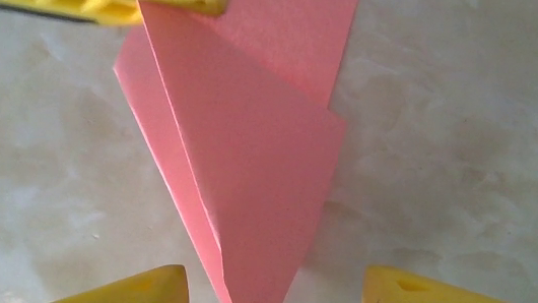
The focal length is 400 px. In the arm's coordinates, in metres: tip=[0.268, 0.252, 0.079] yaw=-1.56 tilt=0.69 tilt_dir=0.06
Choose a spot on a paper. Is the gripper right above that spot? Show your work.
Paper: at (249, 196)
Where the gripper would land: (280, 267)
Gap right in the picture: about -0.010 m
Gap up in the picture: about 0.024 m
Picture right, in the arm's axes = (cos(yaw), sin(yaw)) = (cos(-1.56), sin(-1.56)) = (0.011, -1.000)
Picture up, in the arm's axes = (-sin(yaw), cos(yaw)) = (1.000, 0.011)
Move = gap right * picture right + gap up * picture up = -0.010 * (0.011, -1.000) + 0.024 * (1.000, 0.011) = (0.024, 0.010) m
Target = tip + move = (0.268, 0.252) + (0.024, 0.010) = (0.292, 0.262) m
Distance to move = sqrt(0.024^2 + 0.010^2) = 0.026 m
Lined up (within 0.02 m)? 0.026 >= 0.02, so no
